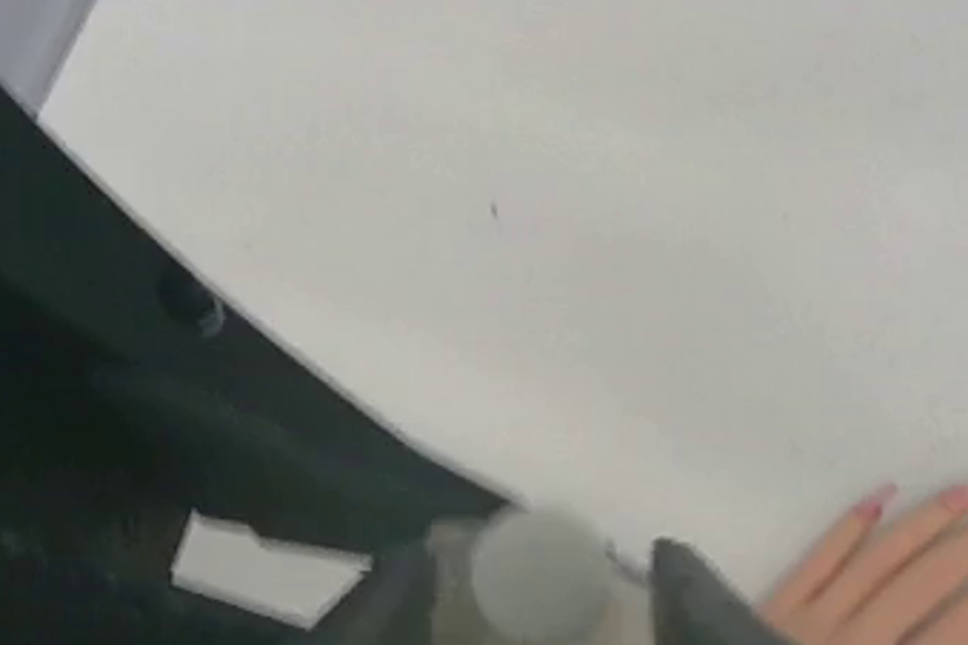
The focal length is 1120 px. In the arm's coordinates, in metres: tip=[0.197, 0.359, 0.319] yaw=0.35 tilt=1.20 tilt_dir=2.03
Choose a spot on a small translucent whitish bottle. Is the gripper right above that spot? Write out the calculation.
Small translucent whitish bottle: pixel (541, 620)
Where the gripper would land: (540, 569)
Offset right in the picture ≈ -0.001 m
Offset up in the picture ≈ -0.007 m
Picture right, in the arm's axes = (cos(yaw), sin(yaw)) = (cos(0.35), sin(0.35)) = (0.939, 0.343)
Picture up, in the arm's axes = (-sin(yaw), cos(yaw)) = (-0.343, 0.939)
Move = offset right × picture right + offset up × picture up = -0.001 × (0.939, 0.343) + (-0.007) × (-0.343, 0.939) = (0.001, -0.007) m
Goal = tip + move = (0.197, 0.359) + (0.001, -0.007) = (0.198, 0.352) m
Length of the move = √(0.001² + (-0.007)²) = 0.007 m
Lined up (within 0.02 m)? 0.007 < 0.02, so yes
